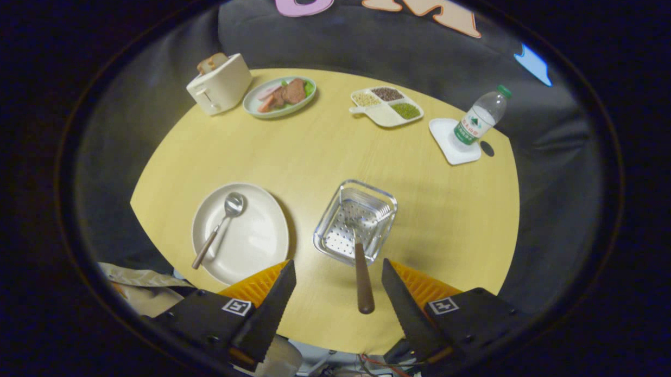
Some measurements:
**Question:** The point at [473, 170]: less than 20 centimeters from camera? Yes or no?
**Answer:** no

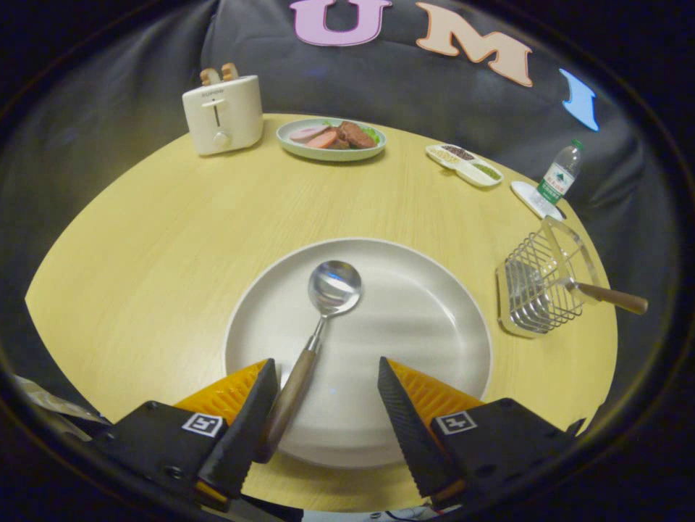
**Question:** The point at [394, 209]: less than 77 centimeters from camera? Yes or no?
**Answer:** yes

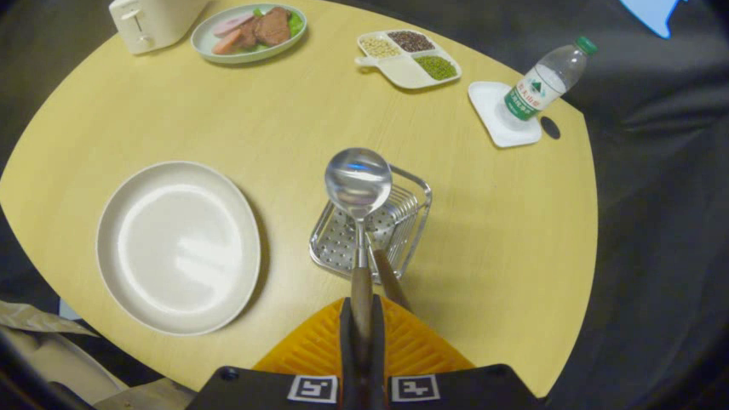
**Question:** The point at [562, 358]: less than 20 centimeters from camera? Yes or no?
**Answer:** no

